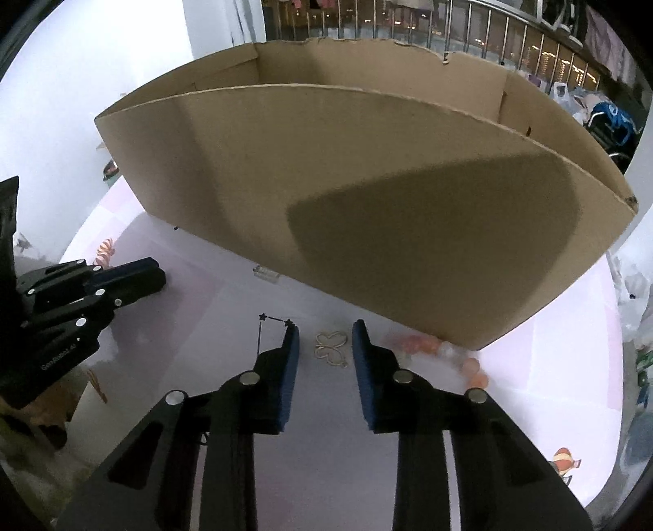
What's the depth of point [149, 379] in this frame?
about 11.7 centimeters
Where along the depth axis is point [283, 396], counting from the camera?
about 7.3 centimeters
closest to cam between point [278, 175] and point [436, 449]?
point [436, 449]
Along the viewing direction, how far away is point [349, 200]?
about 7.4 centimeters
What is the depth value of point [327, 179]?
about 7.0 centimeters
Give me the direct distance from point [509, 306] to point [278, 175].
about 9.6 centimeters
Point [509, 306] — depth?
about 7.4 centimeters
Any idea how far point [349, 200] is from point [283, 396]?
about 6.5 centimeters
